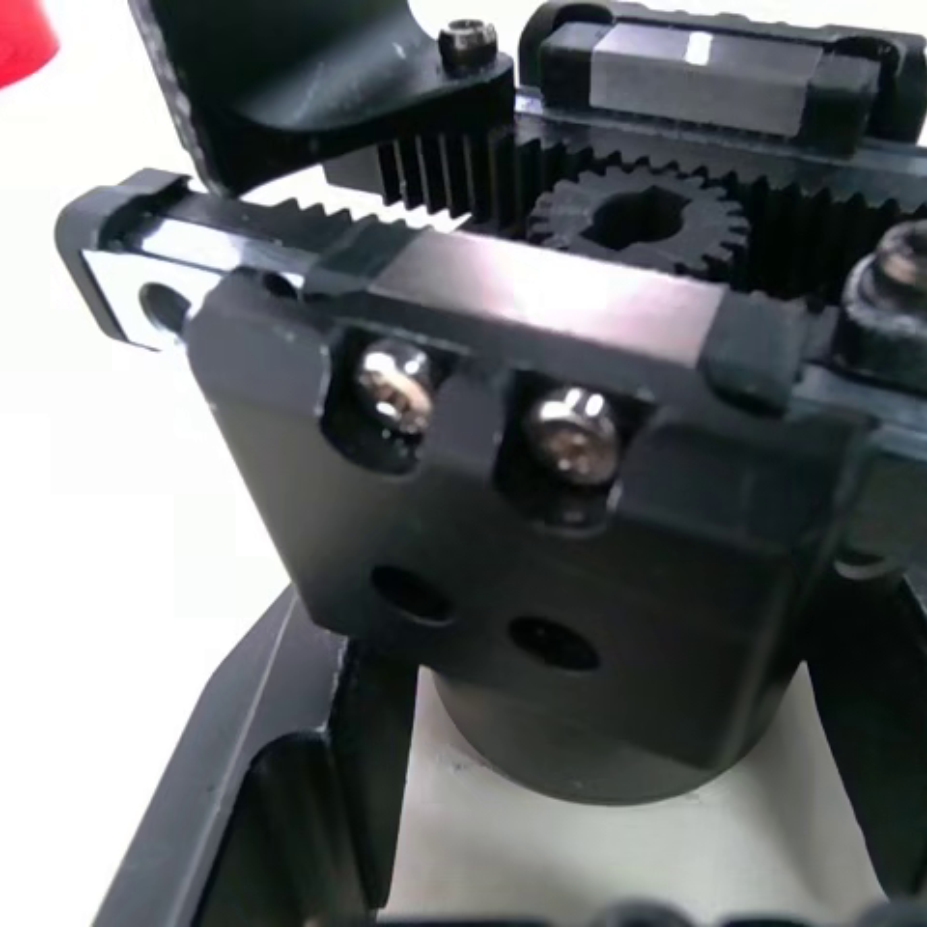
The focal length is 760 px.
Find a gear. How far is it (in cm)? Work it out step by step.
Location: (657, 221)
Opposite edges: (542, 196), (749, 237)
Size in the image = sqrt((749 - 542)^2 + (237 - 196)^2) = 211 px
Real size: about 1.7 cm
Distance from the camera = focal length * real size / size in the image = 760 * 1.7 / 211 = 6.1 cm
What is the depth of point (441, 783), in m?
0.088
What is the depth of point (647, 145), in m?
0.064
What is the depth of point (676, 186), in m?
0.061
